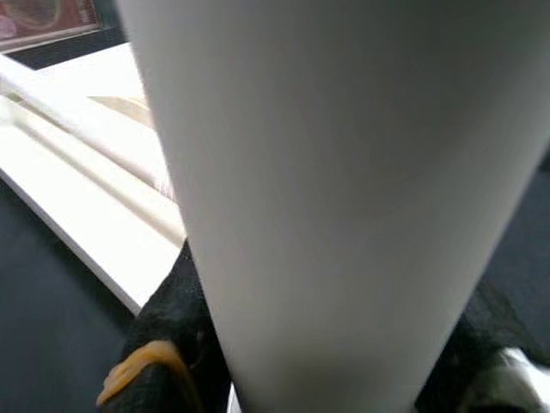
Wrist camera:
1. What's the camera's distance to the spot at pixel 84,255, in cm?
20.7 cm.
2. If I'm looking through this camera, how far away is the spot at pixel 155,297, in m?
The spot at pixel 155,297 sits about 0.064 m away.
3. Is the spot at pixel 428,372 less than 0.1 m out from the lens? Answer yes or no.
yes
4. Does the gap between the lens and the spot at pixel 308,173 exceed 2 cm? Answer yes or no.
yes
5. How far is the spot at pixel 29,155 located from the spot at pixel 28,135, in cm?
My estimate is 3.3 cm.
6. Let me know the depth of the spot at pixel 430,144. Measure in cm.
That's 3.7 cm.
